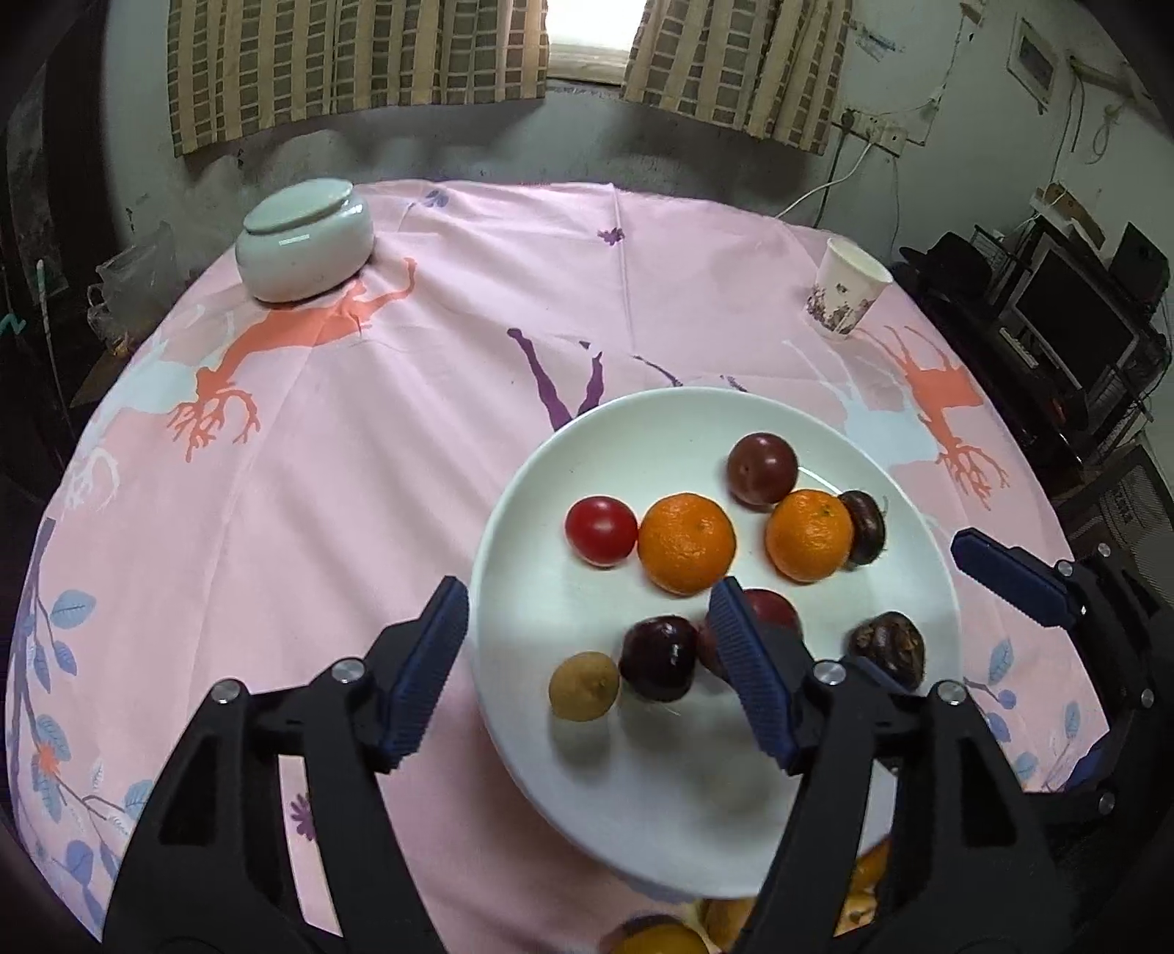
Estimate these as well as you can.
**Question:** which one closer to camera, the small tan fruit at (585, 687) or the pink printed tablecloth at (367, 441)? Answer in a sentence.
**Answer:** Between the small tan fruit at (585, 687) and the pink printed tablecloth at (367, 441), the one that comes first in depth is the small tan fruit.

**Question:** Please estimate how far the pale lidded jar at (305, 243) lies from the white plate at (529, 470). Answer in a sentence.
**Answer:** The Euclidean distance from the pale lidded jar at (305, 243) to the white plate at (529, 470) measures 290 mm.

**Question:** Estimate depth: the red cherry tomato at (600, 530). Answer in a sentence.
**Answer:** The range from the camera to the red cherry tomato at (600, 530) is 193 mm.

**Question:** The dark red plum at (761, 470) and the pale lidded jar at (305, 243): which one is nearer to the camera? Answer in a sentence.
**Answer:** Between the pale lidded jar at (305, 243) and the dark red plum at (761, 470), the nearer to the camera turns out to be the dark red plum.

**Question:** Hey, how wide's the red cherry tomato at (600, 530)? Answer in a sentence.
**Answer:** The red cherry tomato at (600, 530) is approximately 33 mm in width.

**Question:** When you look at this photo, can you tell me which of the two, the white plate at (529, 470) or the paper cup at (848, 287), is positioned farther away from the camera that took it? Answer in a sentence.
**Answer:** Between the white plate at (529, 470) and the paper cup at (848, 287), the one lying at greater depth is the paper cup.

